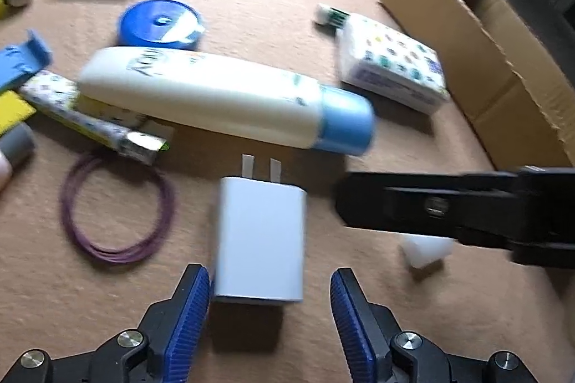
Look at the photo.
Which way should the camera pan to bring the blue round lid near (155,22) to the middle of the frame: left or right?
left

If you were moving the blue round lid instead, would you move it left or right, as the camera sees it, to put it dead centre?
right

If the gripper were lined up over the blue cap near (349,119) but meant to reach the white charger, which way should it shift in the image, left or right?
left

